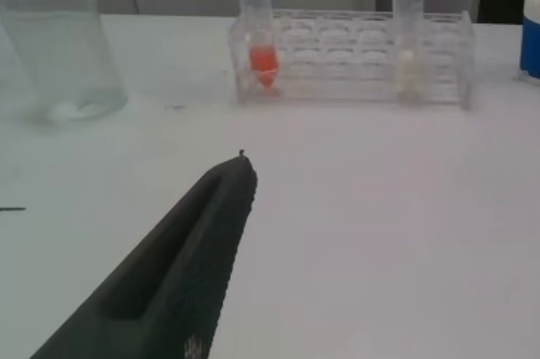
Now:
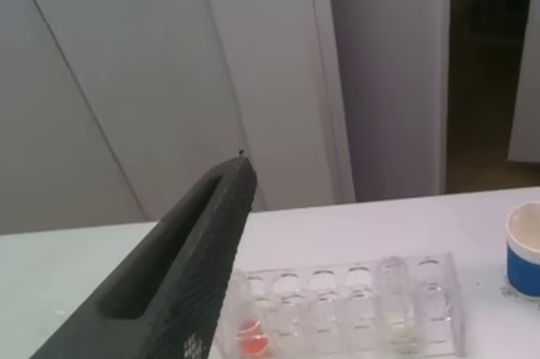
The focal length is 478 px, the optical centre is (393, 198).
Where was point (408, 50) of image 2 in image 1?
out of view
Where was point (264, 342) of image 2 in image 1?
[275, 63]
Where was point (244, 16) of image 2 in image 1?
out of view
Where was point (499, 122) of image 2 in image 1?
hidden
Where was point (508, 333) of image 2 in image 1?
[514, 102]
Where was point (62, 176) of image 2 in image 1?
hidden
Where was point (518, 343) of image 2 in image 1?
[523, 108]
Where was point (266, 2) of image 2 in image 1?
out of view
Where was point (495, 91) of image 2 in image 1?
hidden
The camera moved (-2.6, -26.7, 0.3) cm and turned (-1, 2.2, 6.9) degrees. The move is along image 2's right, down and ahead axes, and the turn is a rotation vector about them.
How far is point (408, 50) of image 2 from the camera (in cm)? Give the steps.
Same point in image 1: out of view, so can't triangulate
Depth by eye ≈ 116.2 cm
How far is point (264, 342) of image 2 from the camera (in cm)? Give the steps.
Same point in image 1: (275, 63)
Lens distortion: small
Corrected for the turn = (275, 63) rotated by (1, -2.2, -6.9) degrees = (239, 69)
Parallax in y = 69 - 342 = -273 px
Pixels from centre = 69 - 198 = -129 px
Depth = (focal length × move down - pixels from centre × move ahead) / parallax = (478 × (-26.7) - (-129) × 0.3) / (-273) = (-12762.6 - (-38.7)) / (-273) = -12723.9 / (-273) = 46.6 cm
